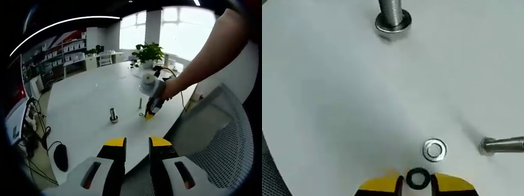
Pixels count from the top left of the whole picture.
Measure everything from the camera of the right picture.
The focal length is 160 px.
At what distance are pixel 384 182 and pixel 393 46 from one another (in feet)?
0.408

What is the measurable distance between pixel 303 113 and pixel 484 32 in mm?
214

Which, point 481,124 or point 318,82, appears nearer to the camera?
point 481,124

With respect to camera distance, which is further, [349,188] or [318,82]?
[318,82]

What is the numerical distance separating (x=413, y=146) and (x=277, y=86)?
176 mm

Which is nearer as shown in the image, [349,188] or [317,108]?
[349,188]

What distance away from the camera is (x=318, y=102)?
0.151 meters

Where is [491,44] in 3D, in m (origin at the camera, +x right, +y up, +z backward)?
(0.105, 0.060, -0.147)

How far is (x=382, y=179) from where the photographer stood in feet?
0.303

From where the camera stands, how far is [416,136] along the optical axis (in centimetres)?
12.9

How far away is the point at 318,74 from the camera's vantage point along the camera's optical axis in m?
0.161

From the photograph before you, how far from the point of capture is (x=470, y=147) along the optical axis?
0.120m

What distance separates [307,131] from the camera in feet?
0.470

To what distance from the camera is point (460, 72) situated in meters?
0.142

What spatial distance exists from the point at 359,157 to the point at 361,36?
12.4cm

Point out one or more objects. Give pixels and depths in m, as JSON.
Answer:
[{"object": "loose bolt", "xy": [508, 145], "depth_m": 0.080}, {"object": "table", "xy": [523, 34], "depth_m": 0.147}, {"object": "dark washer", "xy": [418, 178], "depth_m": 0.118}, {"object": "upright threaded stud", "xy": [390, 2], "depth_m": 0.120}]

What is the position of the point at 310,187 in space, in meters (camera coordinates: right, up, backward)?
(-0.083, -0.086, -0.126)

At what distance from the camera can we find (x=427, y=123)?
0.132 meters
